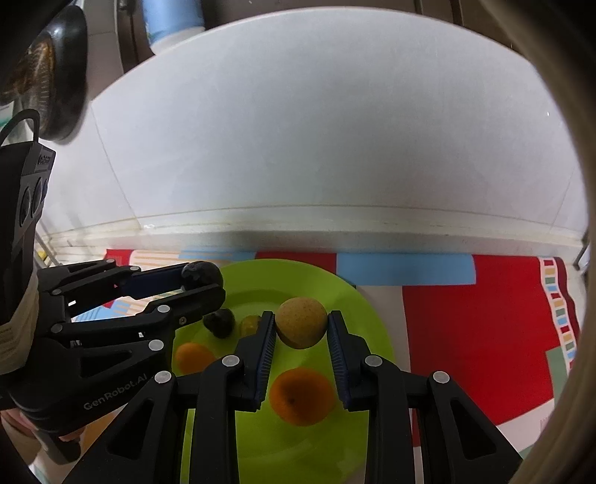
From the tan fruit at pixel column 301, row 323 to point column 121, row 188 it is 29.6 cm.
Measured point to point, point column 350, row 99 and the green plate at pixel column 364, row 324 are 17.7 cm apart.
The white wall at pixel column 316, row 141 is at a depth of 17.4 cm.
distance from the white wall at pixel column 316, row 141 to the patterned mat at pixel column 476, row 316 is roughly 22.0 cm
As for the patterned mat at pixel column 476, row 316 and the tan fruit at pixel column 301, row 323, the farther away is the patterned mat.
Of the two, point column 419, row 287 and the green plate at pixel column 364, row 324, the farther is point column 419, row 287.
